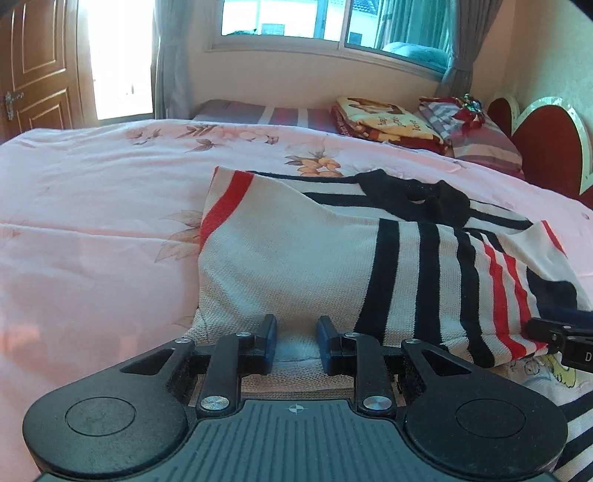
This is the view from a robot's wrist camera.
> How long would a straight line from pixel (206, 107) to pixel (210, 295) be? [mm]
1669 millimeters
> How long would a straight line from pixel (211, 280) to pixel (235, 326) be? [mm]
40 millimeters
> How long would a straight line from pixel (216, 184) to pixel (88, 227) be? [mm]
142 millimeters
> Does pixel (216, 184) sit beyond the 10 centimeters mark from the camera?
yes
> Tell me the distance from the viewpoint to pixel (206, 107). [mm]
1446 millimeters
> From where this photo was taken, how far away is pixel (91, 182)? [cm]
27.3 centimeters
